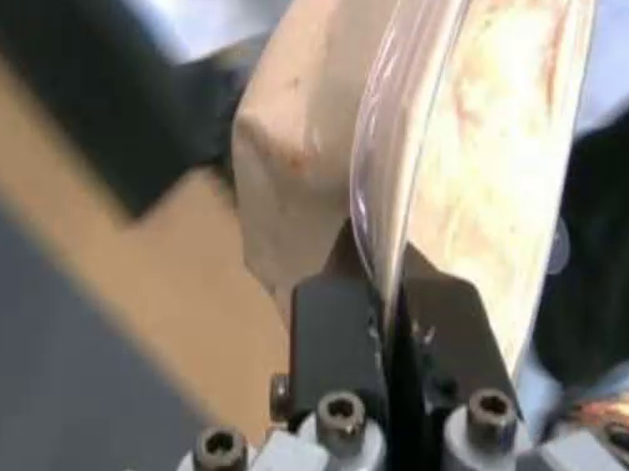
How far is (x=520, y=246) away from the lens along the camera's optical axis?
0.649ft

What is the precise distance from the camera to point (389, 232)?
12.8cm

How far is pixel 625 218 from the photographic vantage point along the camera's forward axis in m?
0.97

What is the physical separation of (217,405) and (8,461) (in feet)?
0.65

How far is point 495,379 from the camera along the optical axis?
10.6cm

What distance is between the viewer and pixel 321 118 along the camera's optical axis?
6.10 inches

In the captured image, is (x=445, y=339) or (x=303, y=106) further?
(x=303, y=106)

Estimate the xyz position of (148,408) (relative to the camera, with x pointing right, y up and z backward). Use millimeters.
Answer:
(-120, -93, -430)

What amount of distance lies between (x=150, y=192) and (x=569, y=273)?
781 mm

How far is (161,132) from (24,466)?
0.666 ft

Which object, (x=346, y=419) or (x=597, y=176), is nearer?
(x=346, y=419)

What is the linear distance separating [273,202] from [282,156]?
0.01 meters

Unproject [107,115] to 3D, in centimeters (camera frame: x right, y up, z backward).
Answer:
(-15.3, 6.6, -44.7)

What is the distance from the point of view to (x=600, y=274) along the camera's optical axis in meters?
0.98

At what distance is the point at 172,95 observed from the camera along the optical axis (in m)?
0.45

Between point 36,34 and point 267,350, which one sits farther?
point 267,350

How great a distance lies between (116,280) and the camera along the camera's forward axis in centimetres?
45.7
